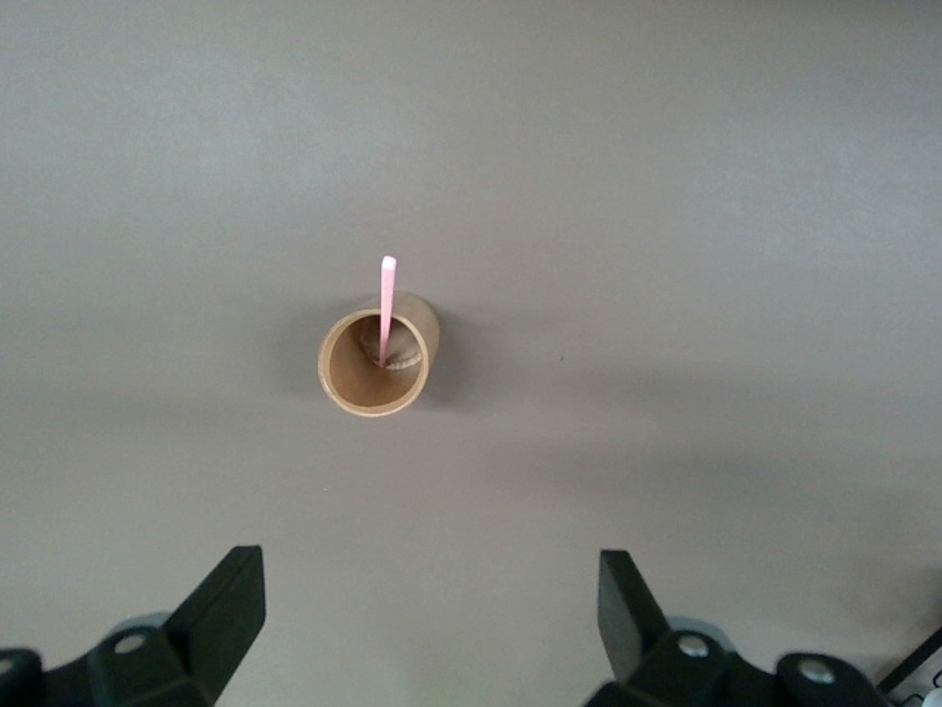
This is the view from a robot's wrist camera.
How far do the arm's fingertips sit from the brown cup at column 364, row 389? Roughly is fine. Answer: 33 cm.
